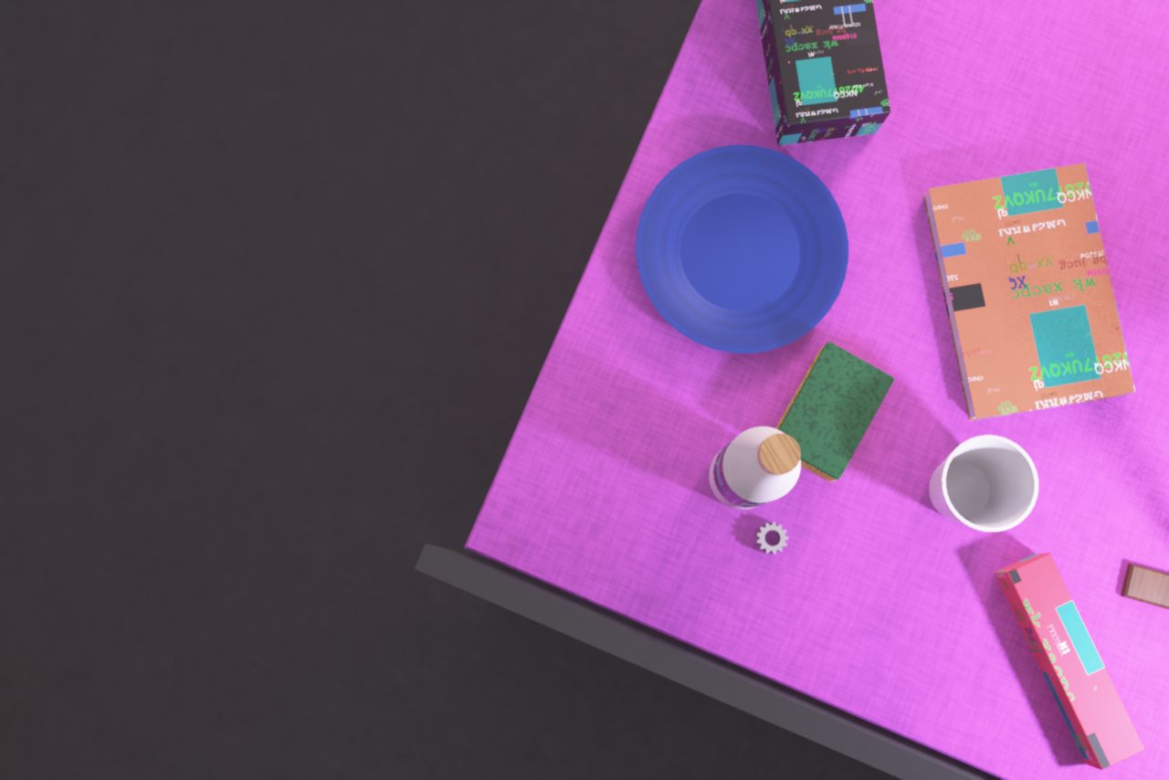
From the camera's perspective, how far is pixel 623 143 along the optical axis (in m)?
2.268

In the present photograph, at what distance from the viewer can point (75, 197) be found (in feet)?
7.371

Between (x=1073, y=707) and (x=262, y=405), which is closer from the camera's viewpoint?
(x=1073, y=707)

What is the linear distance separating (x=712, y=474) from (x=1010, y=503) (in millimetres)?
256

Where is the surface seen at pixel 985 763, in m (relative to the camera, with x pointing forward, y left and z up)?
(1.244, -0.351, -0.326)

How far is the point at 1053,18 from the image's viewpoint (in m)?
1.334

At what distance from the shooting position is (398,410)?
2208 millimetres

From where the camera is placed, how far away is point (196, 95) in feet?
7.450

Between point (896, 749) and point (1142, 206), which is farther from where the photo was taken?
point (1142, 206)

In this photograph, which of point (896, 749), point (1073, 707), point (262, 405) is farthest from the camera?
point (262, 405)

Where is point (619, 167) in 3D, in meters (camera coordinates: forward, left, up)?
(2.263, -0.056, 0.354)

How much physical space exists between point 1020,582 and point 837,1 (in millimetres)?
535

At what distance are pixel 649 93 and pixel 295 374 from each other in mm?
718

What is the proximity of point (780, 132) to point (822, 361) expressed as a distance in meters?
0.215

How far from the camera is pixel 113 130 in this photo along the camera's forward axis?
2.262m

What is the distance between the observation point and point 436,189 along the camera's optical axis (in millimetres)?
2255

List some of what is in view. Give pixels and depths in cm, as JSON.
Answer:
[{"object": "plate", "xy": [742, 248], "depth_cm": 129.8}, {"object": "cup", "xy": [985, 484], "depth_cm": 127.2}]

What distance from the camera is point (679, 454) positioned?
1.276 meters
